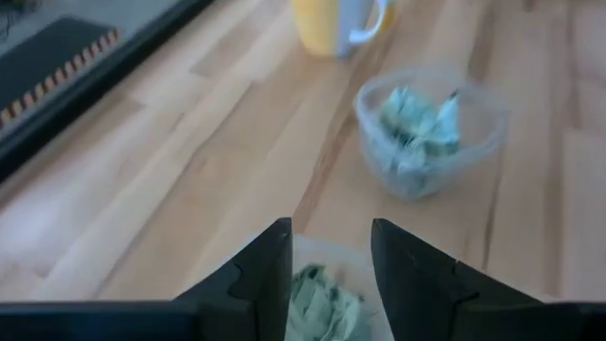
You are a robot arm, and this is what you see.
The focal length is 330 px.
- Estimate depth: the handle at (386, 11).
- Depth: 27.6 cm.
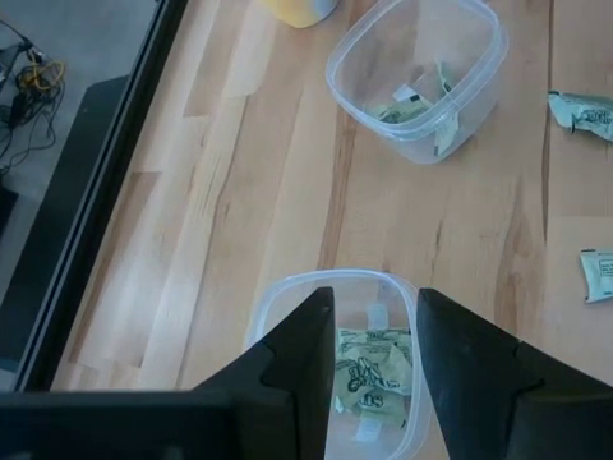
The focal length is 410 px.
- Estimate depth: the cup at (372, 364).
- Depth: 20.5 cm.
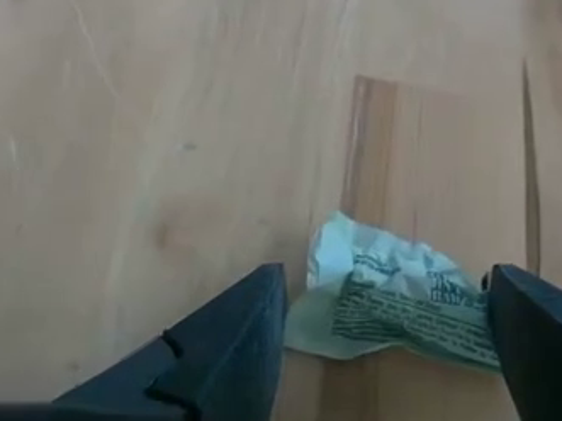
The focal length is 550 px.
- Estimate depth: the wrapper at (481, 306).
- Depth: 10.4 cm.
